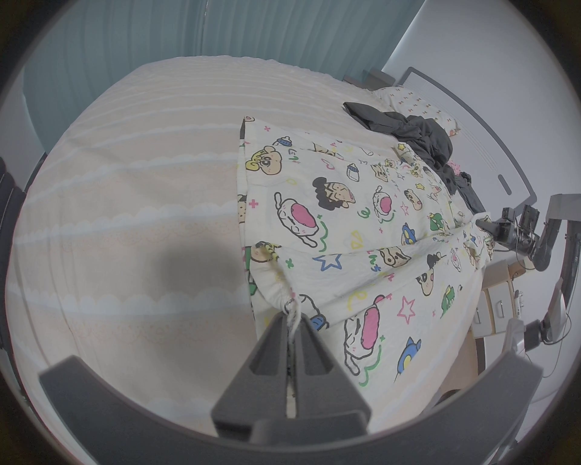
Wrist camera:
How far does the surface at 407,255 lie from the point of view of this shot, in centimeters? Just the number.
14.9

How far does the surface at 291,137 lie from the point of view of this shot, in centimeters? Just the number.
19.2

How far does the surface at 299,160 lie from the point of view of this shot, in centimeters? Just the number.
18.6

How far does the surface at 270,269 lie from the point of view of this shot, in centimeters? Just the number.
10.2

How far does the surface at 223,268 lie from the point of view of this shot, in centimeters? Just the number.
11.2

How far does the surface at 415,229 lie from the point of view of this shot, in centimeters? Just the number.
20.3

